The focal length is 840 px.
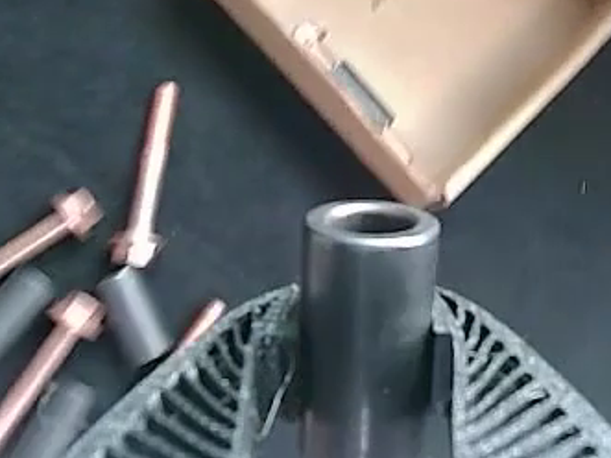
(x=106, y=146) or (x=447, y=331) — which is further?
(x=106, y=146)

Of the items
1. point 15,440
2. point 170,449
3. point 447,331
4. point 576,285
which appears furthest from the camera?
point 576,285

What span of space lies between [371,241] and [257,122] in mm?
260

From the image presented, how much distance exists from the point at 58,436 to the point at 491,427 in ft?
0.842

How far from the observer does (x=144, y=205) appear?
13.50 inches

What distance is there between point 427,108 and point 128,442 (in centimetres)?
30.2

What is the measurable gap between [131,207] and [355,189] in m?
0.095

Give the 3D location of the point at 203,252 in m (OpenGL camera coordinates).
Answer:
(-0.042, -0.009, -0.354)

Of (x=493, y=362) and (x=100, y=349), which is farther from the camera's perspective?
(x=100, y=349)

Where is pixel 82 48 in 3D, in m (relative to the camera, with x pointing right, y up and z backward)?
(-0.093, 0.076, -0.360)

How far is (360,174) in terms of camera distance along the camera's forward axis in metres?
0.373

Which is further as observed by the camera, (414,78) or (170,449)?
(414,78)

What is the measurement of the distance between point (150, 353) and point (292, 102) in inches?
4.87

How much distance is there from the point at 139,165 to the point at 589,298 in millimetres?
212

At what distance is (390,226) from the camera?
0.426ft

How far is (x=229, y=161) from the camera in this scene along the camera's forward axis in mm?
363

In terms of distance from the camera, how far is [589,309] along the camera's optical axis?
0.384 m

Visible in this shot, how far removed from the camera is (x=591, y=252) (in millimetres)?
390

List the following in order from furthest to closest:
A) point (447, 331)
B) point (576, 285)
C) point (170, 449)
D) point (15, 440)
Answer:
1. point (576, 285)
2. point (15, 440)
3. point (447, 331)
4. point (170, 449)

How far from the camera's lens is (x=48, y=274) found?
341 millimetres

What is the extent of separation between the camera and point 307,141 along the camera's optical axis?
37.1 cm

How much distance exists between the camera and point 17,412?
1.052 feet

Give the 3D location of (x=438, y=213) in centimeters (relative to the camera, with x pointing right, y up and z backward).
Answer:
(6.1, 0.7, -37.9)
